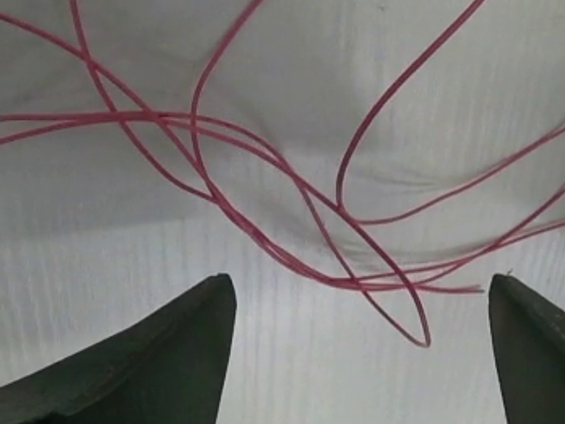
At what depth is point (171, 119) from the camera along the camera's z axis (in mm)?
154

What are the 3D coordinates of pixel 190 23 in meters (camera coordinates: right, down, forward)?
(-0.021, -0.041, 0.143)

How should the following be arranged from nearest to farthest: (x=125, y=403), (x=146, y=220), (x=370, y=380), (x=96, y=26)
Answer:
(x=125, y=403), (x=96, y=26), (x=146, y=220), (x=370, y=380)

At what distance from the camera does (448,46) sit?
0.16m

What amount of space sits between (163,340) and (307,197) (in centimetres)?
8.0

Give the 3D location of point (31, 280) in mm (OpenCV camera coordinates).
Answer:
(-64, 18, 168)

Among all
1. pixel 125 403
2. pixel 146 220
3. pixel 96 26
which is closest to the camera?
pixel 125 403

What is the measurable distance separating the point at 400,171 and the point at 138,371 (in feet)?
0.35

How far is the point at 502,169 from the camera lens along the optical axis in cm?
18.4

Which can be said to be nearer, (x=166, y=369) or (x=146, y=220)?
(x=166, y=369)

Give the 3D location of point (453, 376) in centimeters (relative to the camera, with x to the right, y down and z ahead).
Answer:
(6.3, 6.2, 23.0)

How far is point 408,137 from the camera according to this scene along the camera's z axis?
171 millimetres

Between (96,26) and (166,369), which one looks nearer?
(166,369)

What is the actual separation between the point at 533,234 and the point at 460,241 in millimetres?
27

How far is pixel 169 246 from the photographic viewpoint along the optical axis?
172 mm

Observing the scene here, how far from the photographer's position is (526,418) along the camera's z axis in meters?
0.11

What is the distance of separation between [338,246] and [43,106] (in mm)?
86

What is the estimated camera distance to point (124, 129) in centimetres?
15.3

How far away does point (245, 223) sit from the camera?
174mm

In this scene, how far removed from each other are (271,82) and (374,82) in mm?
27

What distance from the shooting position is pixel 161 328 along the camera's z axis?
0.354ft

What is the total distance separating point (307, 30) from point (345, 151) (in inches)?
1.37

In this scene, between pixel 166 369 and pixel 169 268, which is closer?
pixel 166 369
